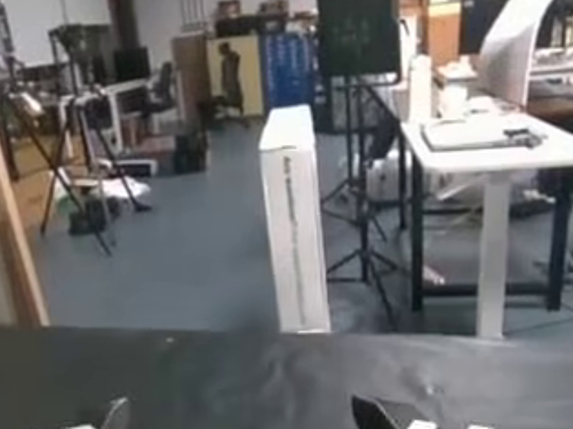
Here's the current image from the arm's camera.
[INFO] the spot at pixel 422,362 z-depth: 1.9 feet.
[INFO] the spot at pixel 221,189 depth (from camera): 15.3 feet.
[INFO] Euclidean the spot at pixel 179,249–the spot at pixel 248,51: 12.3 feet.
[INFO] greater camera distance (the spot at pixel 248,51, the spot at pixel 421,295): The spot at pixel 248,51.
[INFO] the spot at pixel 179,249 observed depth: 11.2 feet.
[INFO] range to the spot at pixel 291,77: 21.8 feet.
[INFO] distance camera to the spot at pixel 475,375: 1.8 feet.
